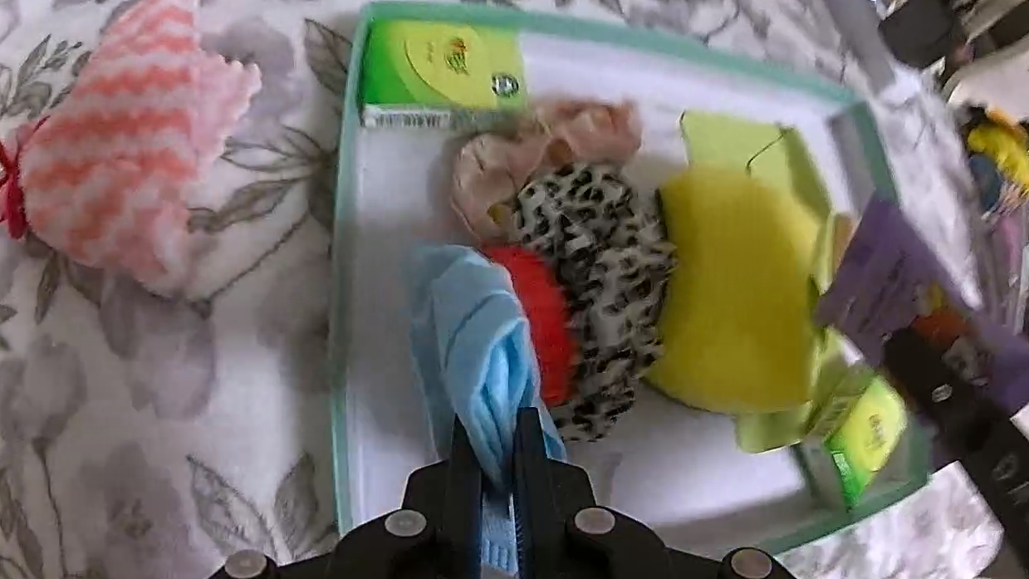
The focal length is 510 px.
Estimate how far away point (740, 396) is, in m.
0.178
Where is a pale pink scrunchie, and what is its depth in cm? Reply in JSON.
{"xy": [558, 138], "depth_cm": 18.4}
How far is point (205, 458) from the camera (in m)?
0.162
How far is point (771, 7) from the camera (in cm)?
28.3
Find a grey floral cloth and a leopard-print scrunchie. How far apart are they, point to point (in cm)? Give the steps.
Grey floral cloth: at (76, 387), depth ≈ 15.5 cm
Leopard-print scrunchie: at (600, 287), depth ≈ 15.3 cm
Gap in the image plane ≈ 20.6 cm
Depth gap = 15.5 - 15.3 = 0.2 cm
Straight-line distance = sqrt(gap in the image plane^2 + depth gap^2) = sqrt(20.6^2 + 0.2^2) = 20.6 cm
